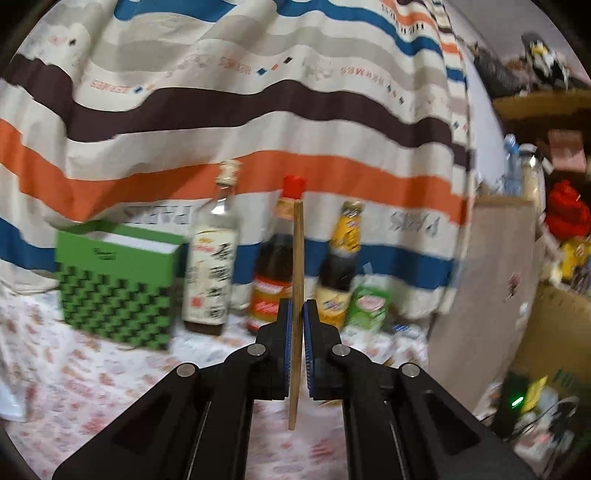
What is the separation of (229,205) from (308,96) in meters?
0.232

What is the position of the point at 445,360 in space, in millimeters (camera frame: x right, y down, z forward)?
(337, 253, 374)

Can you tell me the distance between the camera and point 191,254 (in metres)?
0.283

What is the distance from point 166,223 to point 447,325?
0.598 meters

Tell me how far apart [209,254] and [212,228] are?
3.4 cm

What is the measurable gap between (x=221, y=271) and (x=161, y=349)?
137 millimetres

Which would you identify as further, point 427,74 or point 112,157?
point 427,74

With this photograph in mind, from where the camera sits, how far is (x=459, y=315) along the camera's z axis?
1.224ft

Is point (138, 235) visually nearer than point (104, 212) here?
No

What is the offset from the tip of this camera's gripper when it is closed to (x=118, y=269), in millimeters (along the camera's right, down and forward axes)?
(-199, -9, 69)

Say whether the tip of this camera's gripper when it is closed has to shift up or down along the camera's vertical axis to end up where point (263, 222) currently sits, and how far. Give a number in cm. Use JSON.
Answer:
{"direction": "up", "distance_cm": 7.1}

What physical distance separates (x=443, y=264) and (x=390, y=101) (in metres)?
0.350

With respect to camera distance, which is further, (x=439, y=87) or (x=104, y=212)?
(x=439, y=87)

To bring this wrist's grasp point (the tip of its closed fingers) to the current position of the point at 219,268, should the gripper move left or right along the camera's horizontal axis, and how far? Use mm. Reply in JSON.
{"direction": "left", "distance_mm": 101}

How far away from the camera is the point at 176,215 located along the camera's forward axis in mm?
345

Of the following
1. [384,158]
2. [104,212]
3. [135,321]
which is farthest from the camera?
[384,158]

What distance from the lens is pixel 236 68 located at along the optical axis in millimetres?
280

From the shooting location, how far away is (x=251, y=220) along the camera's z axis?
33.1 centimetres

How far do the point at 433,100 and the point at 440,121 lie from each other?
51 millimetres

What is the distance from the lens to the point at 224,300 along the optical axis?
306mm

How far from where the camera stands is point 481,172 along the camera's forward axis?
1.204 feet

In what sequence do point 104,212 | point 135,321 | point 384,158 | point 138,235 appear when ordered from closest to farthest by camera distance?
point 135,321 → point 104,212 → point 138,235 → point 384,158

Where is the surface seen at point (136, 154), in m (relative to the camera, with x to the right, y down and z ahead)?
(-0.216, -0.126, 0.236)

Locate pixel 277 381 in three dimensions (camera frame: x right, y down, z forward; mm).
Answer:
(-6, 45, 66)

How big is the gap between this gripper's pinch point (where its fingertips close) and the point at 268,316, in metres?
0.216

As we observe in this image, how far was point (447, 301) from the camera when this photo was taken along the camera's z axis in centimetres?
39.6

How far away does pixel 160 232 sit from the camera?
33.0 cm
